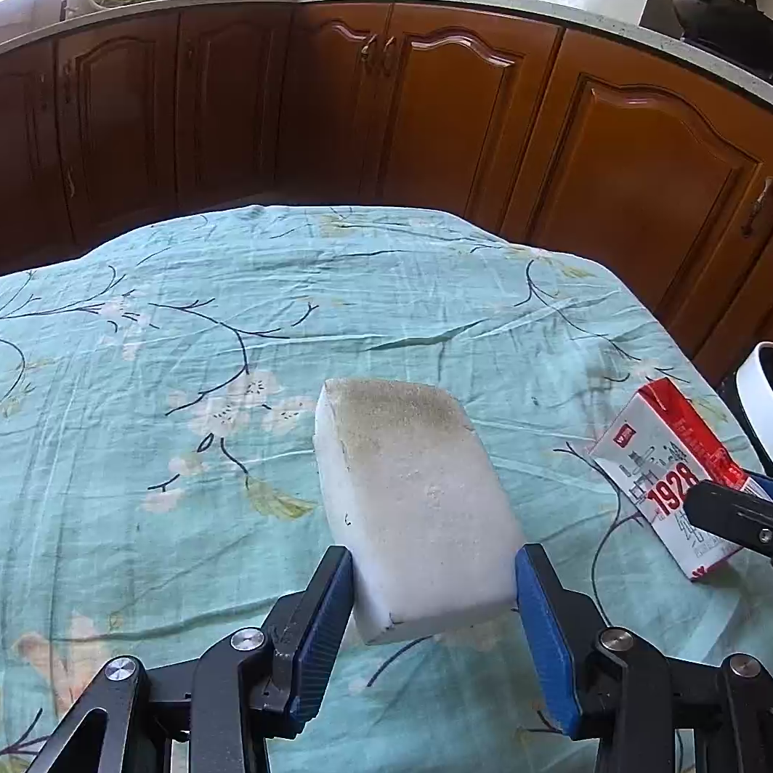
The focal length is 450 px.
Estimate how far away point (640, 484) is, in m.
0.196
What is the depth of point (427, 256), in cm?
31.4
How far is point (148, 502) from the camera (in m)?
0.154
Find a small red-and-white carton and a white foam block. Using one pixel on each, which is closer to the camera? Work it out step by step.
Small red-and-white carton: at (656, 448), depth ≈ 18.4 cm
White foam block: at (418, 504), depth ≈ 12.1 cm
Compare the depths: 12.1 < 18.4
Closer: white foam block
